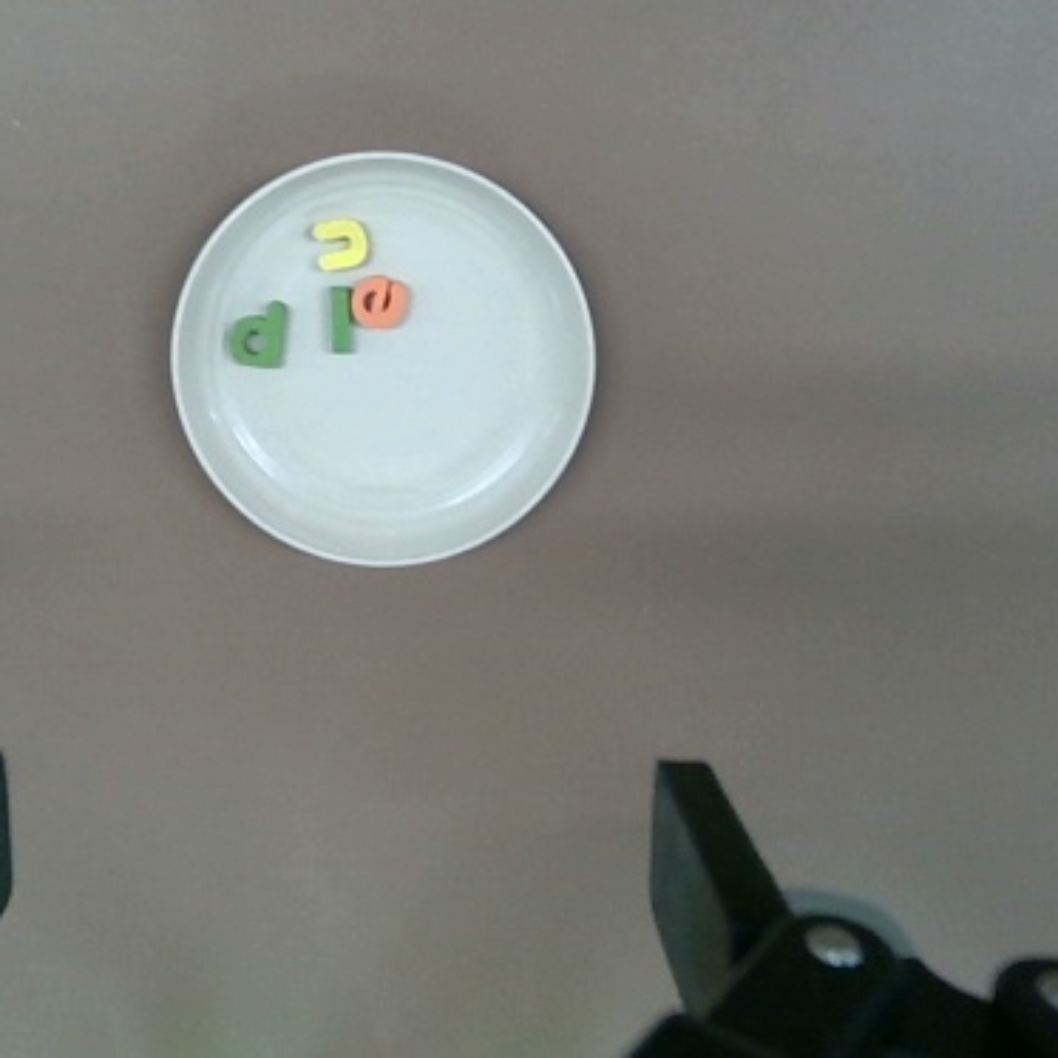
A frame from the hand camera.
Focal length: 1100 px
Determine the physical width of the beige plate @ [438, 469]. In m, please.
0.199 metres
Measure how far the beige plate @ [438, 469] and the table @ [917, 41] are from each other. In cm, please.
30.0 centimetres
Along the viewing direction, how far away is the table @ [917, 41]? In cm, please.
50.2 centimetres
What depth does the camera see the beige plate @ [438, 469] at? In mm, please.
545 millimetres
